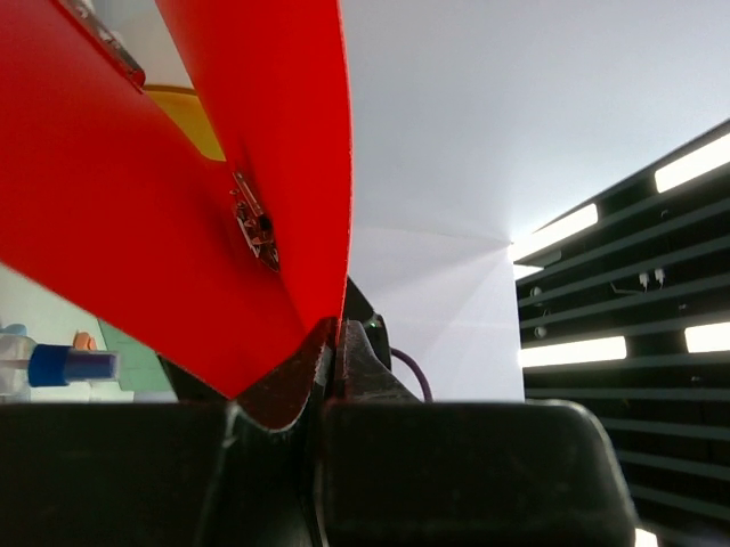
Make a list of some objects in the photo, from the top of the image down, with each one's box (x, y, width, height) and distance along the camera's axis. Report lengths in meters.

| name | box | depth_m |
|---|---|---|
| yellow object | [144, 85, 81, 76] | 0.375 |
| clear bottle blue cap | [27, 344, 92, 43] | 0.229 |

